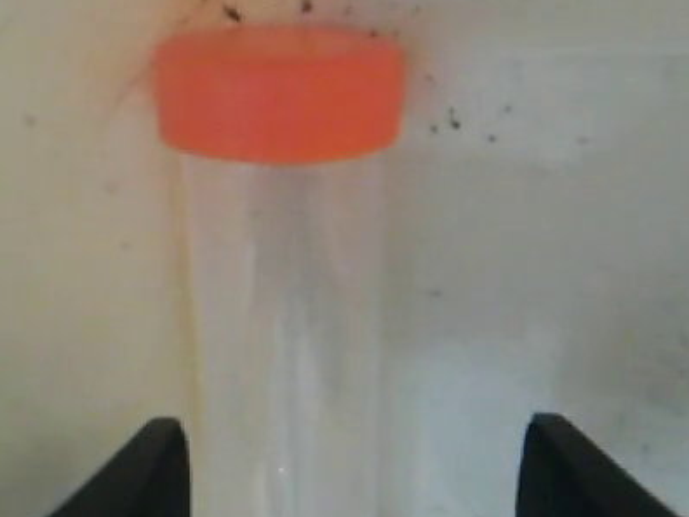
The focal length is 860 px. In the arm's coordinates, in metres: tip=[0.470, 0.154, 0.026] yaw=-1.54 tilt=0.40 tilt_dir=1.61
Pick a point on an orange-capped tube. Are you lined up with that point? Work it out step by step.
Orange-capped tube: at (280, 117)
Spot straight below the gripper: (401, 411)
Gap right in the picture ≈ -0.006 m
Gap up in the picture ≈ 0.052 m
Picture right, in the arm's axes = (cos(yaw), sin(yaw)) = (cos(-1.54), sin(-1.54)) = (0.031, -1.000)
Picture up, in the arm's axes = (-sin(yaw), cos(yaw)) = (1.000, 0.031)
Move = gap right · picture right + gap up · picture up = -0.006 · (0.031, -1.000) + 0.052 · (1.000, 0.031) = (0.052, 0.008) m
Goal = tip + move = (0.470, 0.154) + (0.052, 0.008) = (0.522, 0.162) m
Distance to move = √(0.052² + 0.008²) = 0.053 m
Lined up (within 0.02 m)? 0.053 ≥ 0.02, so no
